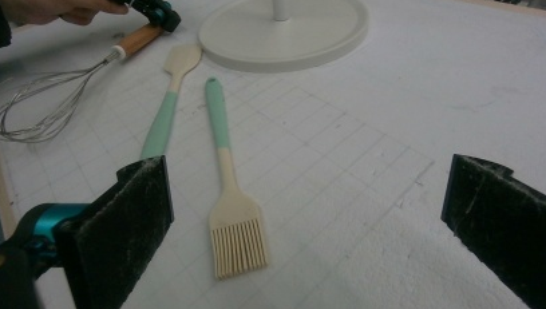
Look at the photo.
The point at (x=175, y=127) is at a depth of 0.256 meters.
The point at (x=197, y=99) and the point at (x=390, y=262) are 0.215 meters apart.
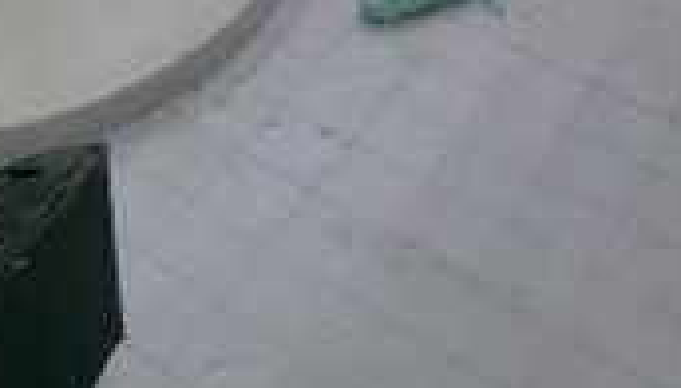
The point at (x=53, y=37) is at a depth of 0.239 meters.
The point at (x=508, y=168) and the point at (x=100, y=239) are 0.151 meters apart.
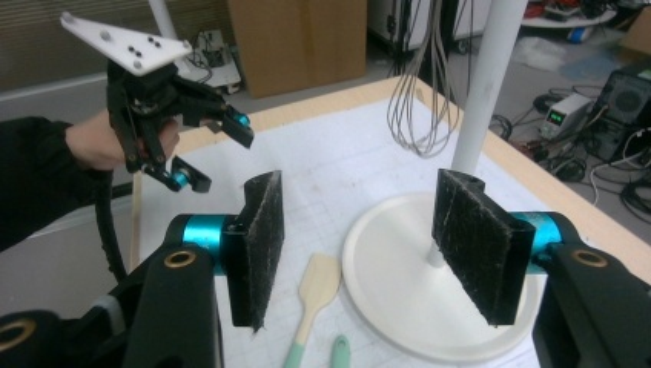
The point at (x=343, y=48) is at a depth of 1.957 meters.
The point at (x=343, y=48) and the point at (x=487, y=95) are 1.886 meters apart.
